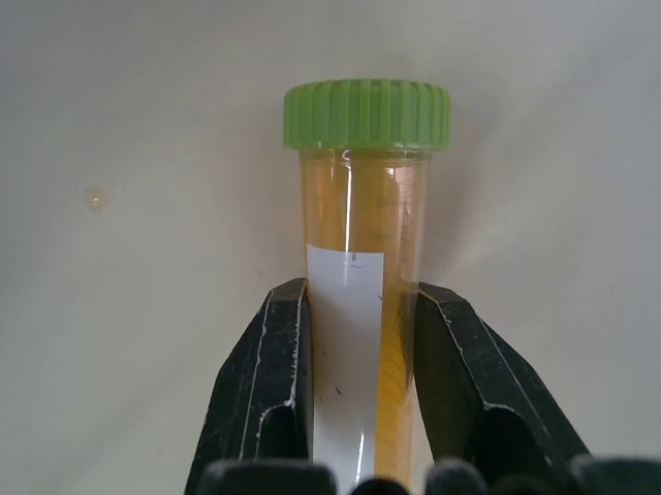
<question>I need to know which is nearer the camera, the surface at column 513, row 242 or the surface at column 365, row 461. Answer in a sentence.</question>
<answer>Depth-wise, of the surface at column 513, row 242 and the surface at column 365, row 461, the nearer is the surface at column 365, row 461.</answer>
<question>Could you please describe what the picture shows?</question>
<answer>The picture shows a transparent tube with a green ribbed lid, a white label and yellow contents, positioned between two black gripper jaws above a plain, light-coloured surface.</answer>
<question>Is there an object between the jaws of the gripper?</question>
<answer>Yes, there is.</answer>
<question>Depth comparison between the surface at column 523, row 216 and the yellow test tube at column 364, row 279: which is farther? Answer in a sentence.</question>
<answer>Of the surface at column 523, row 216 and the yellow test tube at column 364, row 279, the one farther from the camera is the surface at column 523, row 216.</answer>
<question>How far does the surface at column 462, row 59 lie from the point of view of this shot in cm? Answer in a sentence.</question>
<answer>The camera depth at the surface at column 462, row 59 is 10.7 centimetres.</answer>
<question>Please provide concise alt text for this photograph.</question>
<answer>A robotic gripper holds a capped tube with yellow contents against a pale surface.</answer>
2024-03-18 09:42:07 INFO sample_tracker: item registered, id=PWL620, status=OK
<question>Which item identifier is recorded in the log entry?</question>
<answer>PWL620</answer>
